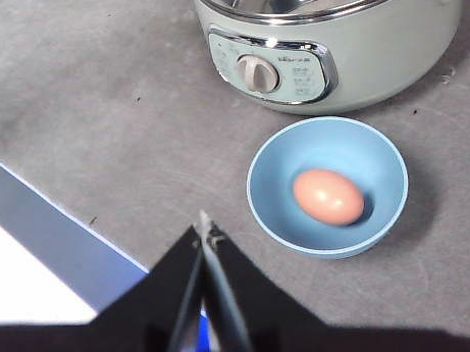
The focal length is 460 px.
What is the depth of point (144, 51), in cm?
59.2
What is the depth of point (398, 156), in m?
0.349
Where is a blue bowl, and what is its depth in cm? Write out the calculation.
Location: (291, 155)
Endpoints: (295, 248), (359, 121)
Size in the image = √((359 − 295)² + (248 − 121)²) = 142 px
True size ≈ 11.5 cm
Distance from the camera = focal length × true size / size in the image = 460 × 11.5 / 142 = 37.3 cm
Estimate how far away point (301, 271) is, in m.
0.380
